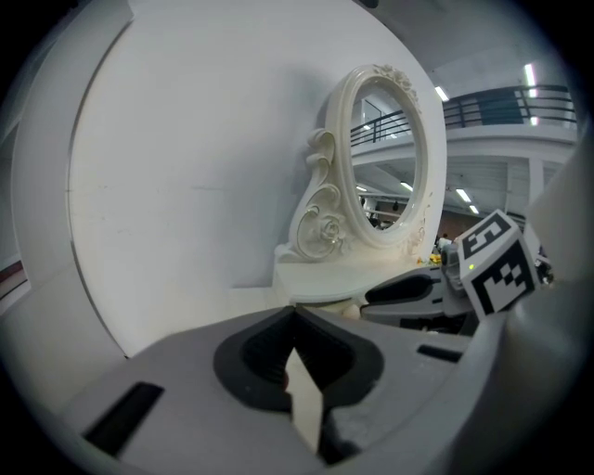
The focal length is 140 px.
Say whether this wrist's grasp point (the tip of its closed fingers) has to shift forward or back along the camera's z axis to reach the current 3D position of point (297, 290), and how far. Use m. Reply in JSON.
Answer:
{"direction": "forward", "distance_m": 0.128}

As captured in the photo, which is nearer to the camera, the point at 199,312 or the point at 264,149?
the point at 264,149

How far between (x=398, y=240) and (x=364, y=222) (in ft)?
0.735

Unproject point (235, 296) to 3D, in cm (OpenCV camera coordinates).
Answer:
(-15.3, 14.9, 32.5)

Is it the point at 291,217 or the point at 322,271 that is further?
the point at 291,217

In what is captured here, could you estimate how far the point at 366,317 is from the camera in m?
0.151

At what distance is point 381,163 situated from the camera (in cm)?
310.6

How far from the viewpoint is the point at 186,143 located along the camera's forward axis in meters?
0.260

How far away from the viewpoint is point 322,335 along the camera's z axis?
69 mm

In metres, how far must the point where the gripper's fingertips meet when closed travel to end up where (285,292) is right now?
0.138

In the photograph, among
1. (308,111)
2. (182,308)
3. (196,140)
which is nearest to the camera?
(196,140)

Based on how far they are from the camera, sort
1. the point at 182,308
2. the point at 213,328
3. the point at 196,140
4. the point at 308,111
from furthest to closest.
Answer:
the point at 182,308, the point at 308,111, the point at 196,140, the point at 213,328

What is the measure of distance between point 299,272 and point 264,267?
135 mm

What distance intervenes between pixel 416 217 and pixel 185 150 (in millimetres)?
814

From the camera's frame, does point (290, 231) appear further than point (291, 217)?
No

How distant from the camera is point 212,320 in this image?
0.407m

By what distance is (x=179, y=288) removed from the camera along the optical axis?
34.9cm

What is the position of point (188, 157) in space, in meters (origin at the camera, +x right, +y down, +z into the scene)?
(-0.269, -0.204, 0.273)

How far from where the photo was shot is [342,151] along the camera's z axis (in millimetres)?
288

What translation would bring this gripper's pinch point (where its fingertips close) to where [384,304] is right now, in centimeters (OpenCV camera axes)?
(9.8, 2.6, 3.1)

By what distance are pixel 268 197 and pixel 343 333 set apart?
34.9cm

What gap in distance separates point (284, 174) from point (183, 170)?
265 millimetres

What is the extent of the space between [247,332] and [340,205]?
333 mm

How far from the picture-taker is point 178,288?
348mm

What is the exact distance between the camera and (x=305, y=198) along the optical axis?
318 millimetres

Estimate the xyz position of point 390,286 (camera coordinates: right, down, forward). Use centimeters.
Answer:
(13.6, 6.9, 17.3)

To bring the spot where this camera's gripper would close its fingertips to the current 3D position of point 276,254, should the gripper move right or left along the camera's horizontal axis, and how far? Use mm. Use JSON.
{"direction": "left", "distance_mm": 57}
